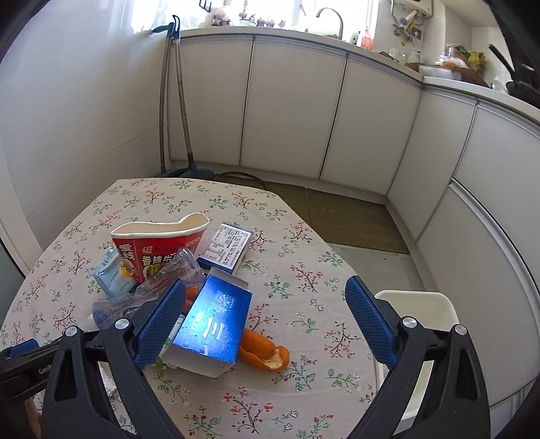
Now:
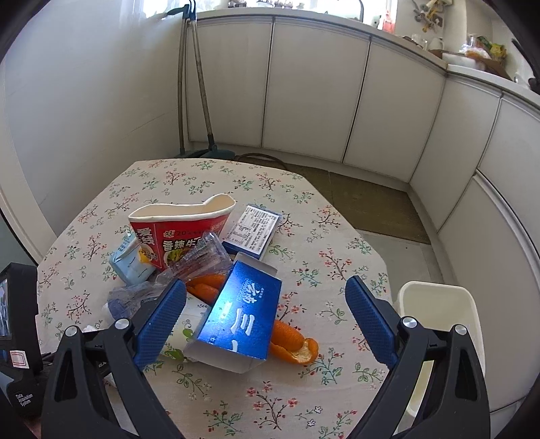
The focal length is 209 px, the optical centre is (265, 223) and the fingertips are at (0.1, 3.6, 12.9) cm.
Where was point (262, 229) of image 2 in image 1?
[234, 246]
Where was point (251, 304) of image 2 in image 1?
[222, 314]
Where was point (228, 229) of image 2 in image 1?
[203, 246]
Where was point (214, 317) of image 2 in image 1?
[187, 325]
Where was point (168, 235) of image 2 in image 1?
[147, 251]
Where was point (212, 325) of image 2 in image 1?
[185, 331]
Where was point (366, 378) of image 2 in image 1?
[340, 383]
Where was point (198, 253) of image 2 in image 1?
[173, 267]
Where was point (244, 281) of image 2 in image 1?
[216, 293]
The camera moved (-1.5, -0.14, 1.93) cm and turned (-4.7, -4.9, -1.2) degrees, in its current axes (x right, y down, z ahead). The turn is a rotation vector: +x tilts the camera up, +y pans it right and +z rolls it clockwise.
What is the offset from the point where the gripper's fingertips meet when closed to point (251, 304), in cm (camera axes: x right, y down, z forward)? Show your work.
Same point in image 1: (222, 314)
Lens distortion: too large to triangulate
Estimated depth ≈ 17.8 cm
Right of the camera ≈ -1.3 cm
Down from the camera ≈ 7.3 cm
Offset = (right, down, depth) - fingertips = (-1.3, 7.3, 17.8) - (0.1, 3.6, 12.9) = (-1.4, 3.7, 4.9) cm
Between the fingers? no
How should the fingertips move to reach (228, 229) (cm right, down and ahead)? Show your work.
Same point in image 1: (203, 246)
Lens distortion: small
Without the rotation = (203, 246) rotated by (4.7, 4.9, 1.2) degrees = (222, 227)
Parallax in x = 222 - 228 = -6 px, too small to triangulate
Estimated depth ≈ 32.2 cm
Right of the camera = (x - centre x) × depth / focal length = (228 - 265) × 32.2 / 209 = -5.7 cm
Down from the camera = (y - centre y) × depth / focal length = (229 - 223) × 32.2 / 209 = 0.9 cm
Offset = (right, down, depth) - fingertips = (-5.7, 0.9, 32.2) - (0.1, 3.6, 12.9) = (-5.8, -2.7, 19.3) cm
Between the fingers? no
